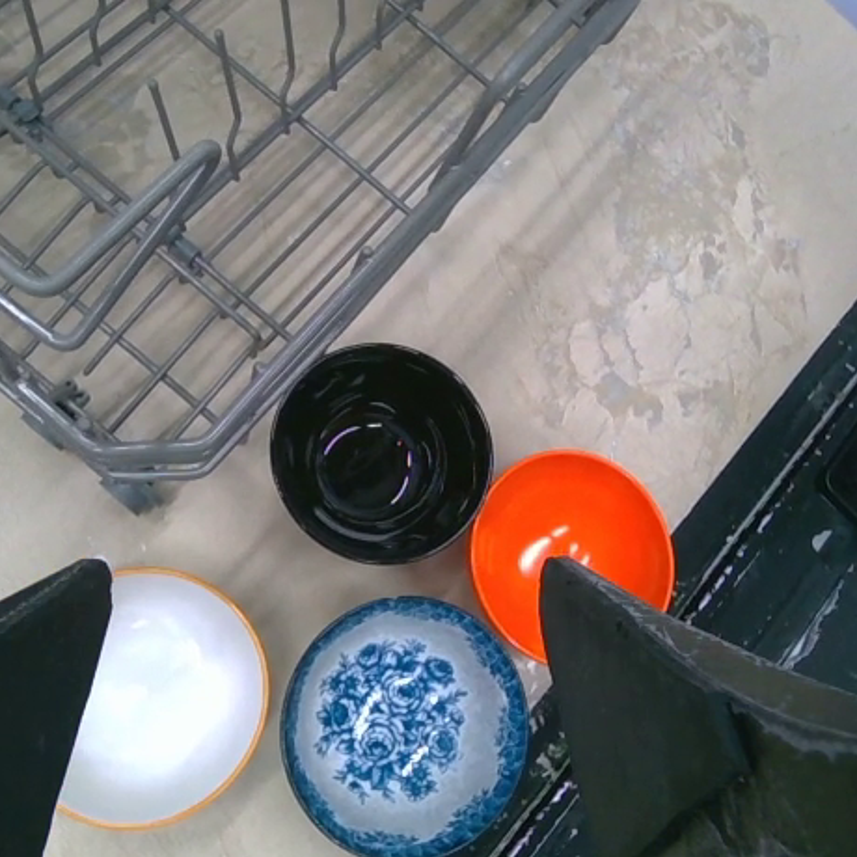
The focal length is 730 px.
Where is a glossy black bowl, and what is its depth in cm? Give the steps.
Position in the image: (380, 436)
Endpoints: (306, 531), (458, 378)
Apparent size = √((458 − 306)² + (531 − 378)²) = 216 px
Physical size ≈ 11.0 cm
Distance from the camera = focal length × physical size / apparent size = 730 × 11.0 / 216 = 37.2 cm
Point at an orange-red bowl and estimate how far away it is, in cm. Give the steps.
Position in the image: (571, 503)
Endpoints: (475, 584), (657, 507)
Apparent size = √((657 − 475)² + (584 − 507)²) = 198 px
Physical size ≈ 10.8 cm
Distance from the camera = focal length × physical size / apparent size = 730 × 10.8 / 198 = 39.8 cm
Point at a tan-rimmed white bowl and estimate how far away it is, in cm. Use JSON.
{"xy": [174, 718], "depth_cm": 35.4}
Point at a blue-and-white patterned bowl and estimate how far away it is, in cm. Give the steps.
Position in the image: (405, 712)
Endpoints: (282, 729), (526, 729)
Apparent size = 526 − 282 = 244 px
Physical size ≈ 11.6 cm
Distance from the camera = focal length × physical size / apparent size = 730 × 11.6 / 244 = 34.7 cm
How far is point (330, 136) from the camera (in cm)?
45.6
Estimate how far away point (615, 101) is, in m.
0.515
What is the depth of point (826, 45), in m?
0.571
